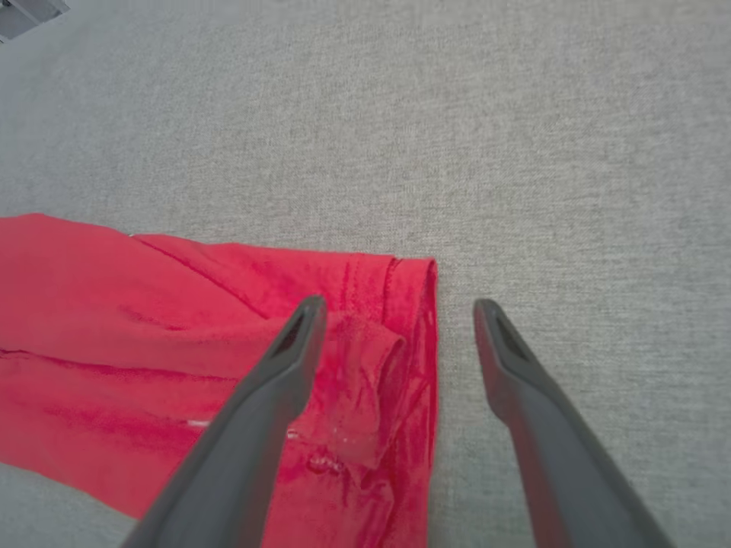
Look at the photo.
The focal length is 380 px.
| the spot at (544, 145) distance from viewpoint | 5.7 inches. |
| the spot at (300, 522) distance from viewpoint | 5.2 inches. |
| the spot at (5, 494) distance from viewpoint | 8.3 inches. |
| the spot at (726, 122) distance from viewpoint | 4.9 inches. |
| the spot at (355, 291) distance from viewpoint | 5.6 inches. |
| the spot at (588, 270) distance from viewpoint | 5.0 inches. |
